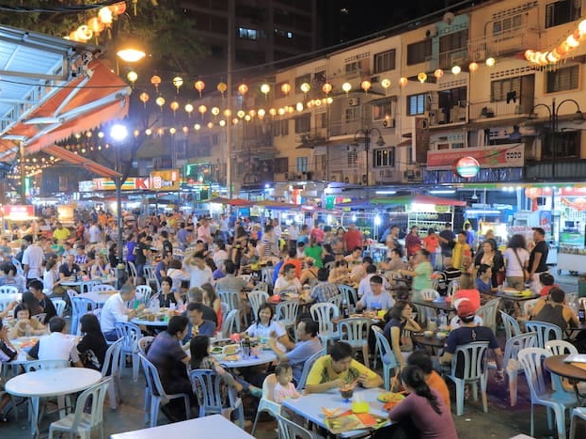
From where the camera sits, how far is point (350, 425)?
14.4 ft

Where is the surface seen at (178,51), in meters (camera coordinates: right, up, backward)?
(-4.01, 5.89, -18.10)

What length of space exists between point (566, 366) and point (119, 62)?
15.1 m

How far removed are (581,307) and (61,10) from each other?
360 inches

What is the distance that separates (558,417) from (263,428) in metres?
3.29

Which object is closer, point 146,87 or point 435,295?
point 435,295

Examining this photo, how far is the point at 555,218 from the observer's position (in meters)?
19.1

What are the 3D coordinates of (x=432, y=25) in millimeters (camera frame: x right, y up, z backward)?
(7002, 9743, -26009)

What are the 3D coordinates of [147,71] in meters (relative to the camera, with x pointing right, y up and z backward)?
(-5.67, 5.75, -20.15)

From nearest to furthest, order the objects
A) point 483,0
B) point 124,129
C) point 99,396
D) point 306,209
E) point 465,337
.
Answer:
point 99,396, point 465,337, point 124,129, point 306,209, point 483,0

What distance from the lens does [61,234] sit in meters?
18.0

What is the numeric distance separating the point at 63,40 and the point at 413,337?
5.74 m

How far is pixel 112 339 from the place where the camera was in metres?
8.01

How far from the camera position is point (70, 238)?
18.6 meters

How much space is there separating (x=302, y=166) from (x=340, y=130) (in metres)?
4.97

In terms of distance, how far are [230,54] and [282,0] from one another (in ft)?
109

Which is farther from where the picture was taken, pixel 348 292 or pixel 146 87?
pixel 146 87

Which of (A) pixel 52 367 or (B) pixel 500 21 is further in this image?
(B) pixel 500 21

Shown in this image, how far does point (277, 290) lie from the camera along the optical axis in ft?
33.2

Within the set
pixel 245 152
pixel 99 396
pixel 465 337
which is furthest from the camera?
pixel 245 152

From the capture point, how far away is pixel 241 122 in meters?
39.3

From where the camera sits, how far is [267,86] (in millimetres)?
17485

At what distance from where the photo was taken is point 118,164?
17162 mm
